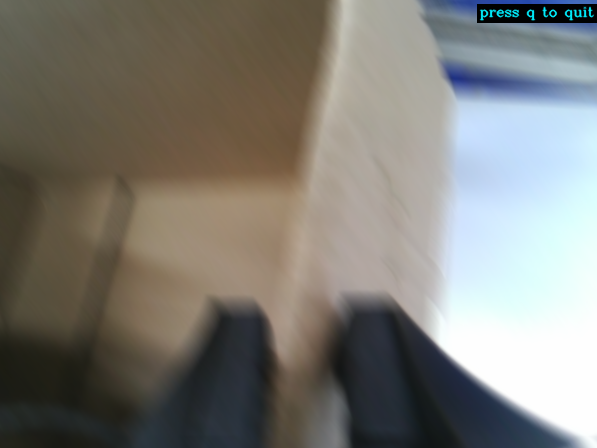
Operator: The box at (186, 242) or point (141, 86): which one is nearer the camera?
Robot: point (141, 86)
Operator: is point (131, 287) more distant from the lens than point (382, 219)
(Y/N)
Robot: Y
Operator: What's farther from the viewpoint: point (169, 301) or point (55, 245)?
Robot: point (55, 245)
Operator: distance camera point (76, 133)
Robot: 0.336m
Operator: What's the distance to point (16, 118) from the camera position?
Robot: 0.326m
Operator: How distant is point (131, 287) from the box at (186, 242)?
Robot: 0.060m
